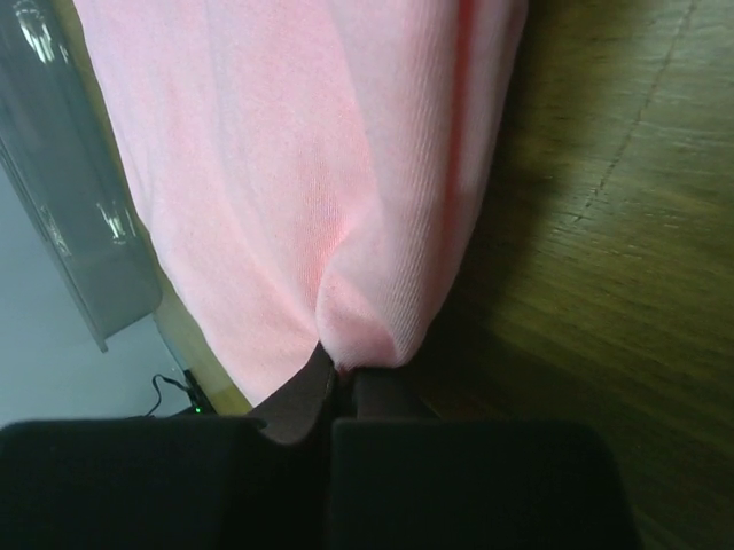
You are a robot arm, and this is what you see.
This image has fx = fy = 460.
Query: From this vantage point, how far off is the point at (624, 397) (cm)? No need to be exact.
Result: 8 centimetres.
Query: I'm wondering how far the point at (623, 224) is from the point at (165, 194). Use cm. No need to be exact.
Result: 19 centimetres.
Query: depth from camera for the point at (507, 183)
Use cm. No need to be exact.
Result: 8 centimetres.
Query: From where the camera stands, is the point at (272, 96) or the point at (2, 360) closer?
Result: The point at (272, 96).
